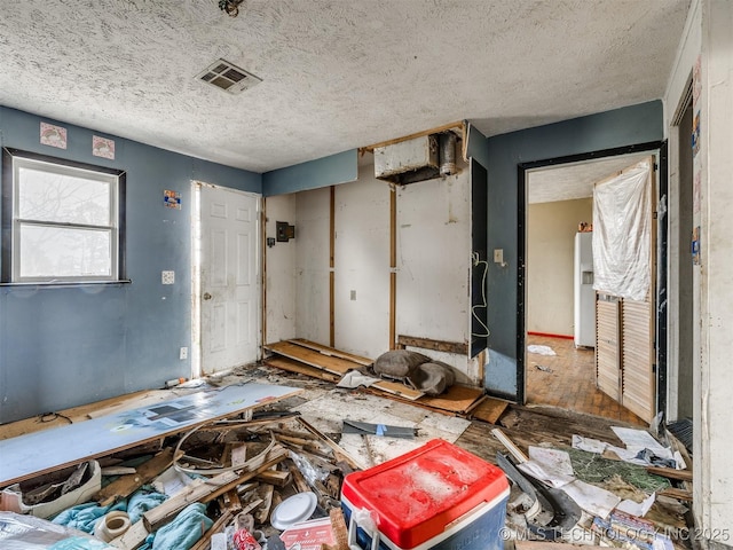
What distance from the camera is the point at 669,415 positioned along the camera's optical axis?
2.51 meters

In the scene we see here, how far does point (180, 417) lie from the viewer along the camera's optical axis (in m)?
2.31

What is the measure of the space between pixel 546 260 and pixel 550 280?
39 cm

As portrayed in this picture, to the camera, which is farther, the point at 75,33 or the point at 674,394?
the point at 674,394

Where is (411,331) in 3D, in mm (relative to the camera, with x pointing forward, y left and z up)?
(4008, -545, -683)

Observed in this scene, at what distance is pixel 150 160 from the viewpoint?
12.0 ft

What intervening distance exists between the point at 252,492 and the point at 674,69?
378 cm

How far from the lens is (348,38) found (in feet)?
6.36

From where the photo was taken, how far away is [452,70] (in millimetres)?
2258

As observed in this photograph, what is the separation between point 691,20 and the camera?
1746 millimetres

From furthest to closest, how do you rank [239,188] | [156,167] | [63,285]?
[239,188]
[156,167]
[63,285]

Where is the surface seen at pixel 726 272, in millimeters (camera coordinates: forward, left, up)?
(1436, -1555, 12)

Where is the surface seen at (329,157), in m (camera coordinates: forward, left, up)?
(4.06, 0.45, 1.43)

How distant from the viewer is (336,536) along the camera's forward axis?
3.55 feet

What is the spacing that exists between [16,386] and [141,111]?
258 cm

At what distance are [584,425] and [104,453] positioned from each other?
3443 mm

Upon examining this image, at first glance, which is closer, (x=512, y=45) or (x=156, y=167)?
(x=512, y=45)

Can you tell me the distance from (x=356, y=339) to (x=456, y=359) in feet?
4.72

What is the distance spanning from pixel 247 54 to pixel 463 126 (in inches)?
74.7

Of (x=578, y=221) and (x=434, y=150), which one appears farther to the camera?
(x=578, y=221)

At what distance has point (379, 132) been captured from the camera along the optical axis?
3.33 metres

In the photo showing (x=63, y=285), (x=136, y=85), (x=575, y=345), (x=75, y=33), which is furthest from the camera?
(x=575, y=345)

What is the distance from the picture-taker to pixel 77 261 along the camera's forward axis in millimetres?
3182
